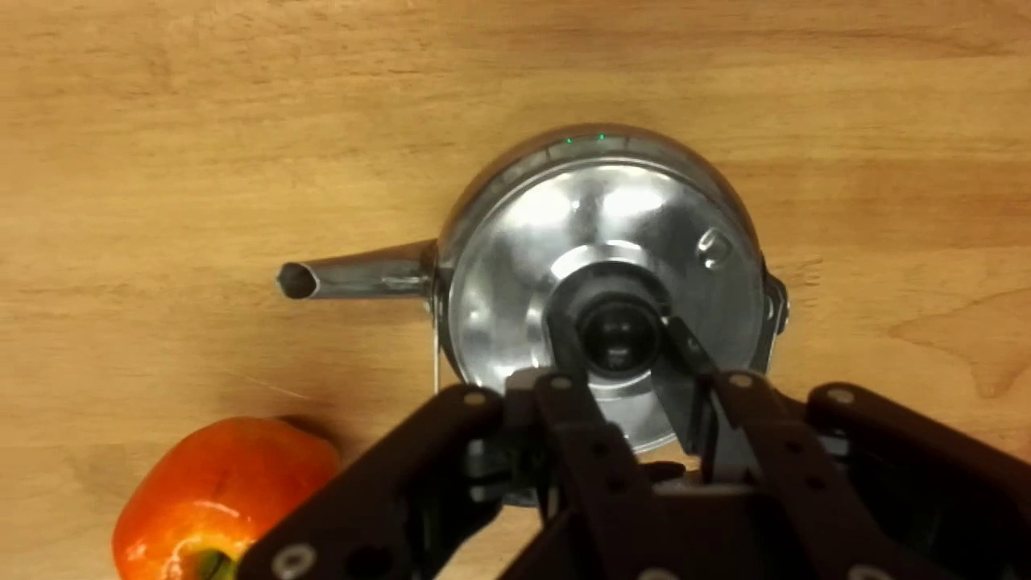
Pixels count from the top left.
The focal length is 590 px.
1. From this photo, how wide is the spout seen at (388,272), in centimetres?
1.4 cm
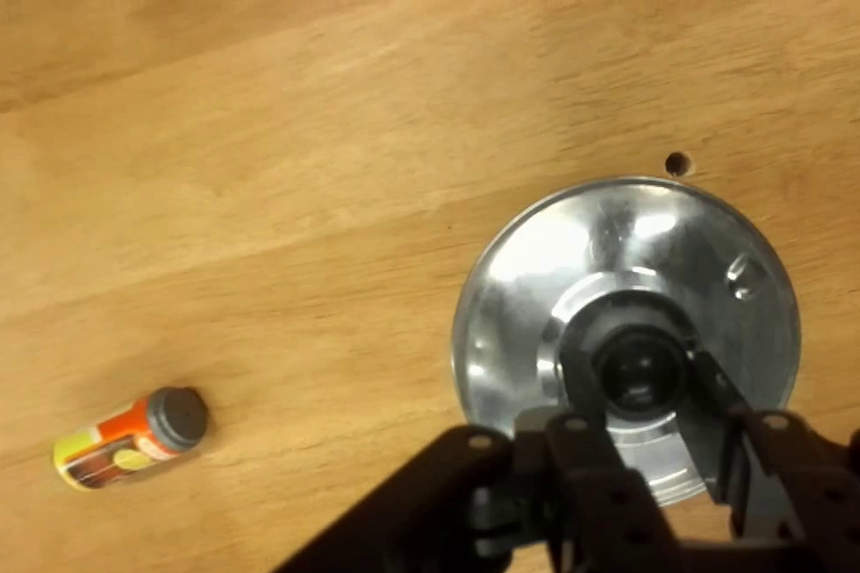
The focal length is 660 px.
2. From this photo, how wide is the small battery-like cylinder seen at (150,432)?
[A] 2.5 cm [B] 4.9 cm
A
